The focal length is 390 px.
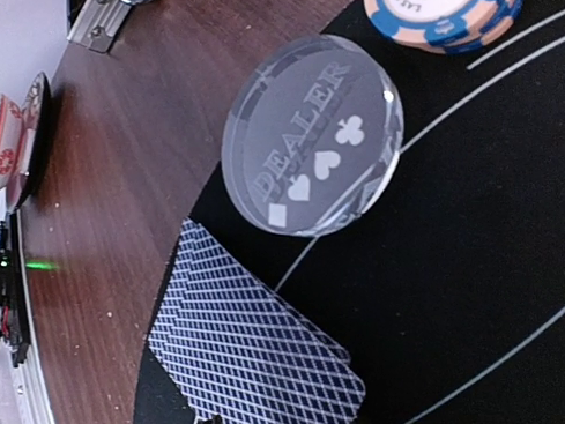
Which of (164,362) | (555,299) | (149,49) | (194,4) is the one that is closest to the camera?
(555,299)

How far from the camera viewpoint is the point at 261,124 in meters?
0.12

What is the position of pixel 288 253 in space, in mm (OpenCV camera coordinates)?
(2, 12, 116)

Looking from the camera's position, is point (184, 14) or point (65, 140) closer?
point (184, 14)

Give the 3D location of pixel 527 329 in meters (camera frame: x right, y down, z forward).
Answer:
(0.052, 0.025, 0.070)

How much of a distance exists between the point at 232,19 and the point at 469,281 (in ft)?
0.47

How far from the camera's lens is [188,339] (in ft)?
0.45

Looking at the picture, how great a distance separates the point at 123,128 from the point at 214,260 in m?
0.13

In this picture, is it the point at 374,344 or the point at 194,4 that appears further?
the point at 194,4

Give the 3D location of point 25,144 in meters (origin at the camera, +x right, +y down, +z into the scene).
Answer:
(-0.249, -0.067, 0.322)

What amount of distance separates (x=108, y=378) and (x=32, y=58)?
0.43 metres

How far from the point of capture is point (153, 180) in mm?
180

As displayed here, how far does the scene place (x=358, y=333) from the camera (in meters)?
0.10

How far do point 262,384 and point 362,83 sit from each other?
8.9cm

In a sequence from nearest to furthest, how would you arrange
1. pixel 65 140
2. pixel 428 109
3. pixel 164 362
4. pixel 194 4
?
pixel 428 109, pixel 164 362, pixel 194 4, pixel 65 140

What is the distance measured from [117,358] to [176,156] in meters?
0.11

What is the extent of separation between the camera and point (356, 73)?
0.10m

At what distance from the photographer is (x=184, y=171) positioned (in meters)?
0.16

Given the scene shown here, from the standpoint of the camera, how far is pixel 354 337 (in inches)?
3.82

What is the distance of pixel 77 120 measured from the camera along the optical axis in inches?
11.05

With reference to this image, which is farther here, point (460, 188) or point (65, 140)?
point (65, 140)

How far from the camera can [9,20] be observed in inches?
14.16

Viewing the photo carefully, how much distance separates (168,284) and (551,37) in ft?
0.51
